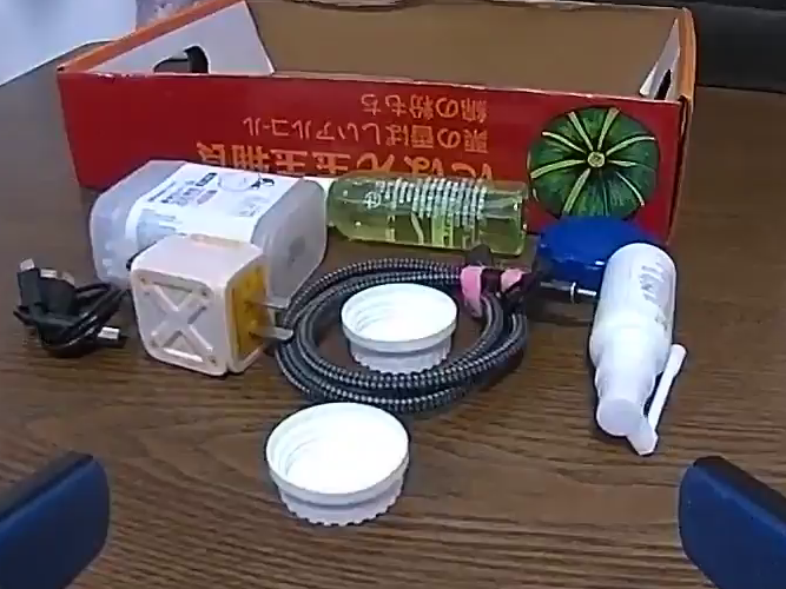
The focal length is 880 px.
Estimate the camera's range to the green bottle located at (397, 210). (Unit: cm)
Somewhere near 38.8 cm.
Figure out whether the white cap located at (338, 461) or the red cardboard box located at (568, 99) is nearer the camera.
The white cap, it seems.
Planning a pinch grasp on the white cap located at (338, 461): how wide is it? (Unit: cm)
It's about 4.0 cm across.
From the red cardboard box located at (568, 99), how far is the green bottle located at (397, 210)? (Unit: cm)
~9.0 cm
